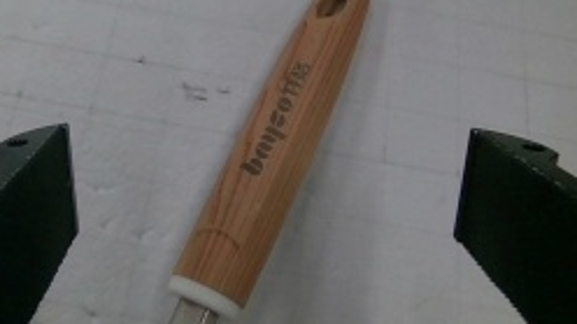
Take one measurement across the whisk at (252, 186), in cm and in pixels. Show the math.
Physical size ≈ 2.1 cm
Edge pixels: (221, 171), (290, 204)
Size in the image = √((290 - 221)² + (204 - 171)²) = 76 px
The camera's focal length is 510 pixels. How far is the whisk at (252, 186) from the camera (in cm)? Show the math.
Distance = focal length × physical size / size in the image = 510 × 2.1 / 76 = 14.1 cm
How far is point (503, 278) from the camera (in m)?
0.090
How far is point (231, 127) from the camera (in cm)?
16.2
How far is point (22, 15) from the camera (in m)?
0.171
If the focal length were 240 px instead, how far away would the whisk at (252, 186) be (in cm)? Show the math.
Distance = focal length × physical size / size in the image = 240 × 2.1 / 76 = 6.6 cm
